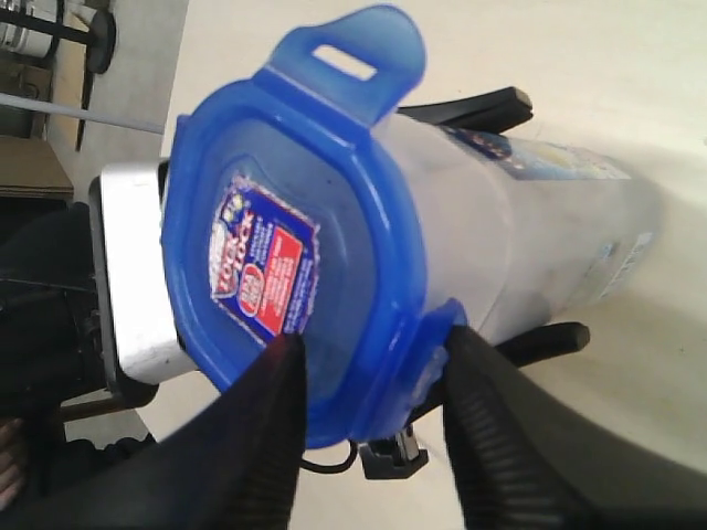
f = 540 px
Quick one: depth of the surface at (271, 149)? 0.131m
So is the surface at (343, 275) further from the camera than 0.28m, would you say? No
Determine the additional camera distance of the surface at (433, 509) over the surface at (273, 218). 0.187m
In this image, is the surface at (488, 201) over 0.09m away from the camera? Yes
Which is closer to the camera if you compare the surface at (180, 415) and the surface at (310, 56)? The surface at (310, 56)
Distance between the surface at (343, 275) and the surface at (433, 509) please 0.259m
